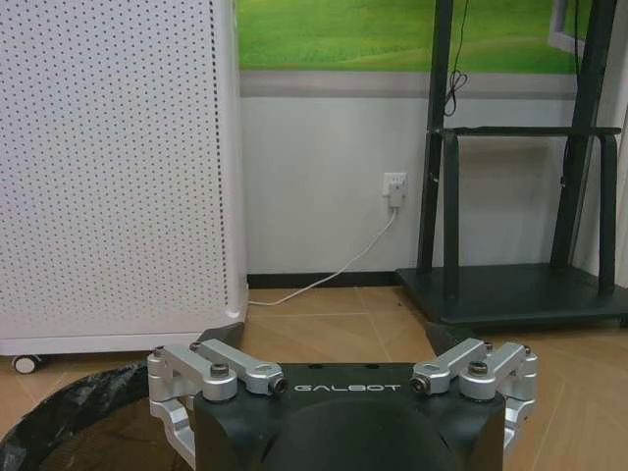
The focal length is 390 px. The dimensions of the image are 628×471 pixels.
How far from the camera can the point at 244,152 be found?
133.7 cm

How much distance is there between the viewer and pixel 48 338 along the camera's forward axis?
0.901 metres

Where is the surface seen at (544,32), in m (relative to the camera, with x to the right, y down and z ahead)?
(0.784, -0.713, 1.309)

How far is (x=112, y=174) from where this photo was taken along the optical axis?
2.686ft

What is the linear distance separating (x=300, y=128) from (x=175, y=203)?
629mm

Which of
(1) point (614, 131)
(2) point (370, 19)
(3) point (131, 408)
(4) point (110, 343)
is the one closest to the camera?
(3) point (131, 408)

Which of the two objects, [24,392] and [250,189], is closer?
[24,392]

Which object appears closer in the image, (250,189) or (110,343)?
(110,343)

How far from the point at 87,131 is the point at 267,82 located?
0.653 meters

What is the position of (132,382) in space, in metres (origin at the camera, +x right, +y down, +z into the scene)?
(-0.234, 0.182, 0.493)

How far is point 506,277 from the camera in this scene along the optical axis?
1341mm

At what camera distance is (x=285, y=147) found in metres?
1.342

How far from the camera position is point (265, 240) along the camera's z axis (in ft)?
4.665

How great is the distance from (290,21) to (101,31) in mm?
669

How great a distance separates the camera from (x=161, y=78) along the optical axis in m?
0.780

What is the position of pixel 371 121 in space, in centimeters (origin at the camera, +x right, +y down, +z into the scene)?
(19.5, -41.7, 134.1)

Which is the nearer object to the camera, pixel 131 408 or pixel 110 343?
pixel 131 408

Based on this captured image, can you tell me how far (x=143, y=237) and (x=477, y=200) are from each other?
115.7cm

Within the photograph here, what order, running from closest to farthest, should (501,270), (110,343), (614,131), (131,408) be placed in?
(131,408) → (110,343) → (614,131) → (501,270)

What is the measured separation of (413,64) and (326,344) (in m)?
0.967

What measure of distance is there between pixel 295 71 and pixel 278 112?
5.72 inches

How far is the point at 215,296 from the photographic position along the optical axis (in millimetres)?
905

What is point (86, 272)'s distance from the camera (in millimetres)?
868
